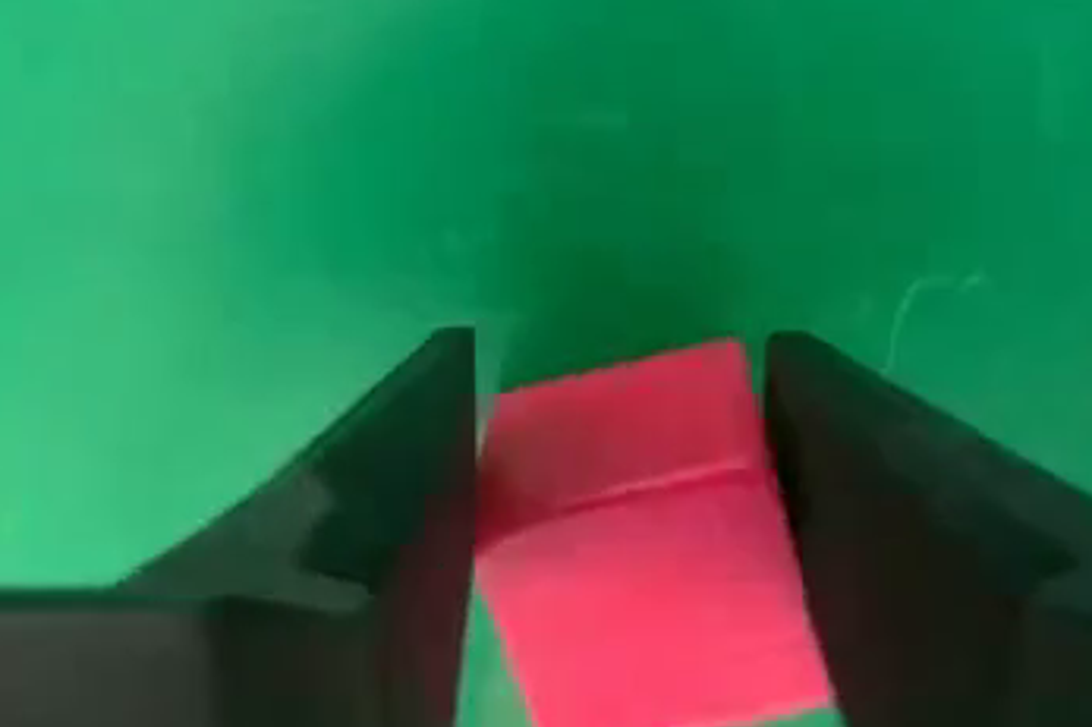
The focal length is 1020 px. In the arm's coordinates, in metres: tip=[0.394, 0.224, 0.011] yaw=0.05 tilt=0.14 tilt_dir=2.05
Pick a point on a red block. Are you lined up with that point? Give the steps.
Red block: pixel (627, 546)
Going straight down, the gripper lands at: (628, 392)
Gap right in the picture: about 0.000 m
Gap up in the picture: about -0.007 m
Picture right, in the arm's axes = (cos(yaw), sin(yaw)) = (cos(0.05), sin(0.05)) = (0.999, 0.050)
Picture up, in the arm's axes = (-sin(yaw), cos(yaw)) = (-0.050, 0.999)
Move = gap right * picture right + gap up * picture up = 0.000 * (0.999, 0.050) + (-0.007) * (-0.050, 0.999) = (0.000, -0.007) m
New position = tip + move = (0.394, 0.224) + (0.000, -0.007) = (0.394, 0.217) m
Distance to move = sqrt(0.000^2 + (-0.007)^2) = 0.007 m
Lined up (within 0.02 m)? 0.007 < 0.02, so yes
